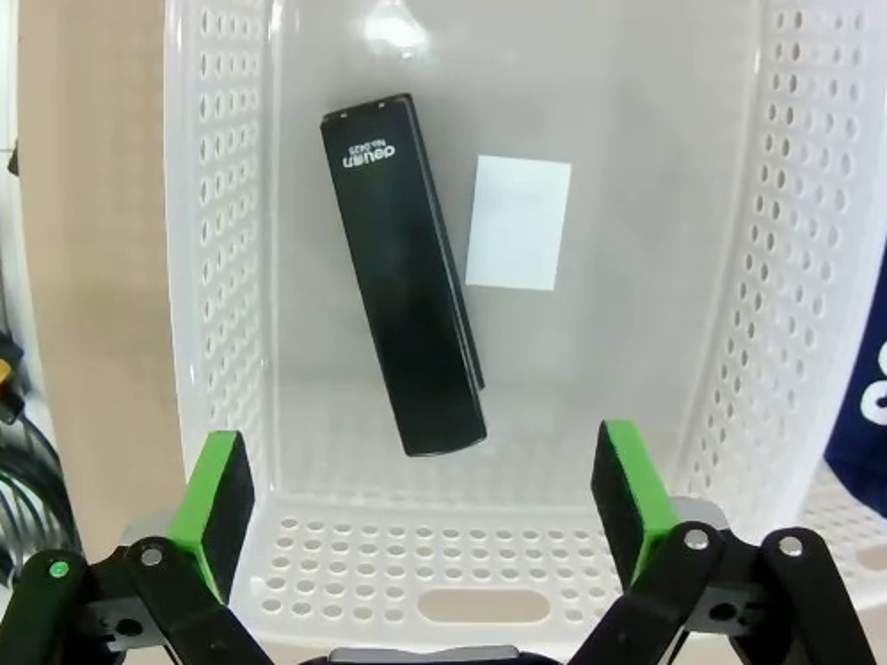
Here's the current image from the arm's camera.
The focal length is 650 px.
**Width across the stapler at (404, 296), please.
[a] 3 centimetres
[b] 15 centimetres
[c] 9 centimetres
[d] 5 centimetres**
a

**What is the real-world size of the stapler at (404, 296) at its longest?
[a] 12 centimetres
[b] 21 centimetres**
a

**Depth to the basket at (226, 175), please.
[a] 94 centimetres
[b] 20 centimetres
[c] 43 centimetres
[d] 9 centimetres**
b

